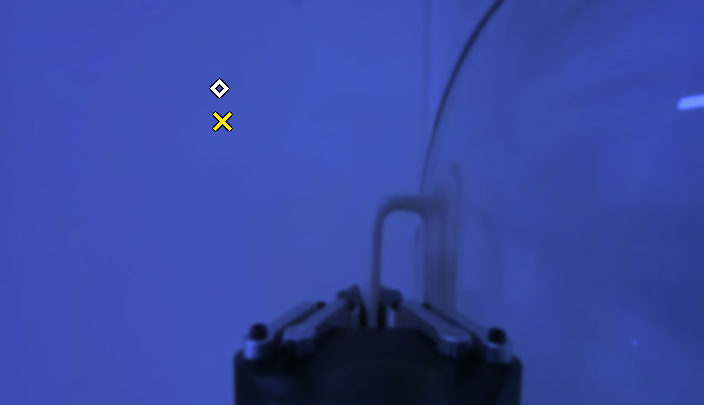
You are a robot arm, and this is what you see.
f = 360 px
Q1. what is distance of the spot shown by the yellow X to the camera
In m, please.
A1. 0.562 metres.

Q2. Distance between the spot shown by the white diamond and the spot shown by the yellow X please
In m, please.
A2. 0.051 metres.

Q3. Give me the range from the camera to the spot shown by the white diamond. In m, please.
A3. 0.558 metres.

